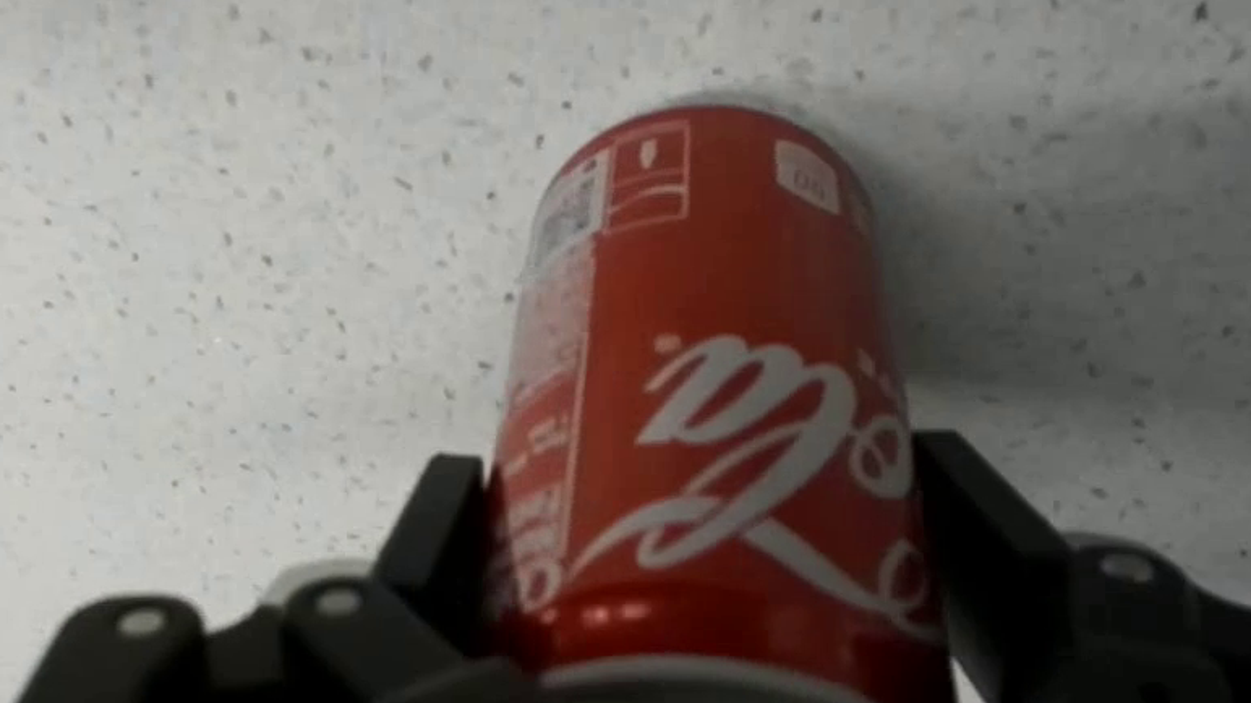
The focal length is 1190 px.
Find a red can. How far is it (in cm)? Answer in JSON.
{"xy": [712, 583], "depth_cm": 12.1}
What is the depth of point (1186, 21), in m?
0.160
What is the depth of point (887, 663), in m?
0.120
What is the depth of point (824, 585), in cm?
12.2
